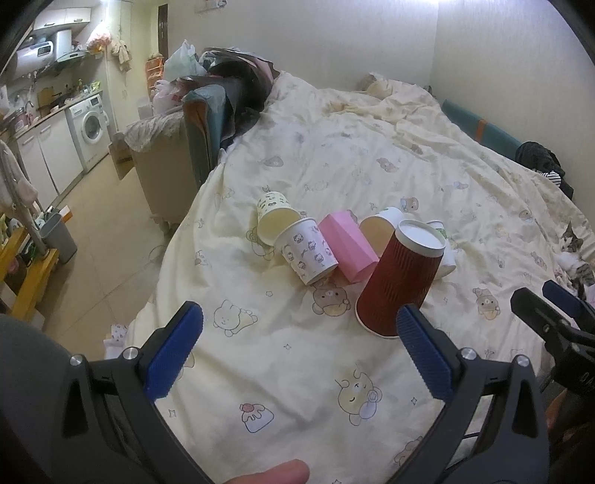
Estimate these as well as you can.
> If the camera swivels sideways, in which direction, right or left, does the dark red ribbed paper cup at (404, 274) get centred before it is lost?
(A) left (B) right
B
> In the camera's image, would moving the patterned cup at (302, 244) straight to the right head it toward the dark red ribbed paper cup at (404, 274)?
(A) yes (B) no
A
